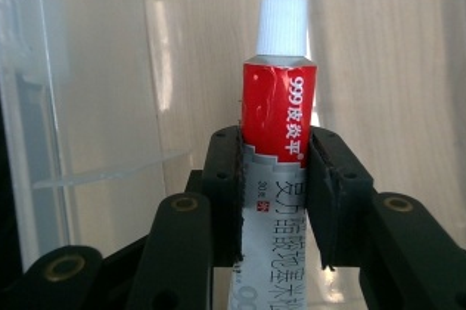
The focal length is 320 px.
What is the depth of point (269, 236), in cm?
9.7
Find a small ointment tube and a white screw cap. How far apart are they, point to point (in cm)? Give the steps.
Small ointment tube: pixel (277, 114), depth: about 9.2 cm
White screw cap: pixel (282, 25), depth: about 9.3 cm
Offset in the image plane: about 2.6 cm
Depth offset = 9.3 - 9.2 = 0.1 cm
Distance = sqrt(offset in the image plane^2 + depth offset^2) = sqrt(2.6^2 + 0.1^2) = 2.6 cm
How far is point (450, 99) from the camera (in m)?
0.175
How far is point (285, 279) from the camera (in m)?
0.099
